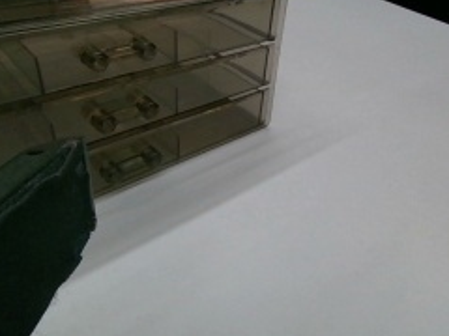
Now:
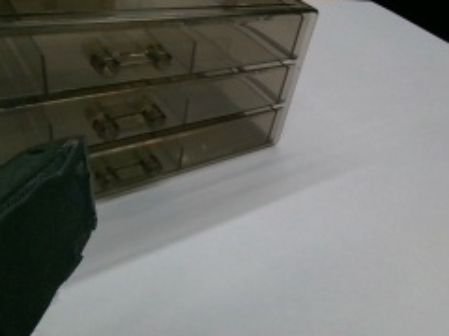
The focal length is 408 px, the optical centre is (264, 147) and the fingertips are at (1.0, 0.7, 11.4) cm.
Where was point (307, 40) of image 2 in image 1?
[282, 19]
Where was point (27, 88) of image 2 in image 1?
[23, 91]
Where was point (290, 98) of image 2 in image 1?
[275, 78]
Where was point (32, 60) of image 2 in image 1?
[25, 64]
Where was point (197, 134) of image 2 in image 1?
[189, 122]
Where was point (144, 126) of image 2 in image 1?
[140, 117]
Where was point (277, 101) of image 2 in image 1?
[262, 83]
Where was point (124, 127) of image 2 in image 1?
[121, 120]
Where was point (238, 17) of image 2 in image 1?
[211, 4]
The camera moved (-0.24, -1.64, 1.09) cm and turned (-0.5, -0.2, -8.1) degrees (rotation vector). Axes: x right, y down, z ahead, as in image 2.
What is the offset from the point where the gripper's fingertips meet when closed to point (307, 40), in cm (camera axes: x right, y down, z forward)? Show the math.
Same point in image 1: (282, 19)
Lens distortion: small
With the camera's turn undone = (282, 19) rotated by (0.5, 0.2, 8.1) degrees = (302, 19)
Shift in y = 19 − 40 = -21 px
Pixels from centre = 19 − 147 = -128 px
Depth = (focal length × move down − pixels from centre × move ahead) / shift = (408 × (-1.64) − (-128) × 1.09) / (-21) = (-669.12 − (-139.52)) / (-21) = -529.6 / (-21) = 25.2 cm
Right of the camera = (x − centre x) × depth / focal length = (307 − 264) × 25.2 / 408 = 2.7 cm
Down from the camera = (y − centre y) × depth / focal length = (40 − 147) × 25.2 / 408 = -6.6 cm
Offset = (right, down, depth) − fingertips = (2.7, -6.6, 25.2) − (1.0, 0.7, 11.4) = (1.7, -7.3, 13.8) cm
Is that point where the fingertips would close? no
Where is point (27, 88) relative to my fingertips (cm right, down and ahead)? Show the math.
Same point in image 1: (23, 91)
Lens distortion: small
With the camera's turn undone = (23, 91) rotated by (0.5, 0.2, 8.1) degrees = (35, 54)
Shift in y = 54 − 88 = -34 px
Pixels from centre = 54 − 147 = -93 px
Depth = (focal length × move down − pixels from centre × move ahead) / shift = (408 × (-1.64) − (-93) × 1.09) / (-34) = (-669.12 − (-101.37)) / (-34) = -567.75 / (-34) = 16.7 cm
Right of the camera = (x − centre x) × depth / focal length = (27 − 264) × 16.7 / 408 = -9.7 cm
Down from the camera = (y − centre y) × depth / focal length = (88 − 147) × 16.7 / 408 = -2.4 cm
Offset = (right, down, depth) − fingertips = (-9.7, -2.4, 16.7) − (1.0, 0.7, 11.4) = (-10.7, -3.1, 5.3) cm
Is that point where the fingertips would close? no
